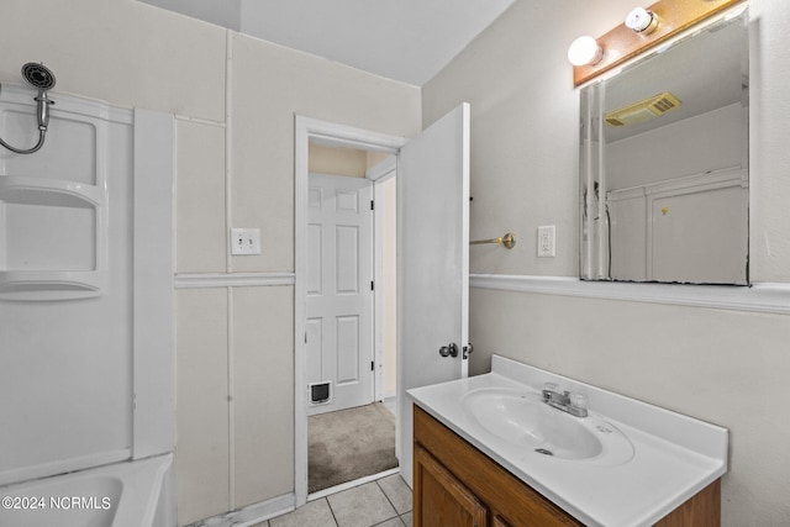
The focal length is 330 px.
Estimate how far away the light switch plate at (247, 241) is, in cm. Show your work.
Edges: (230, 241), (260, 241)
Actual span ~ 14.3 cm
Apparent span = 260 - 230 = 30 px
Distance = focal length * actual span / apparent span = 330 * 14.3 / 30 = 157.3 cm
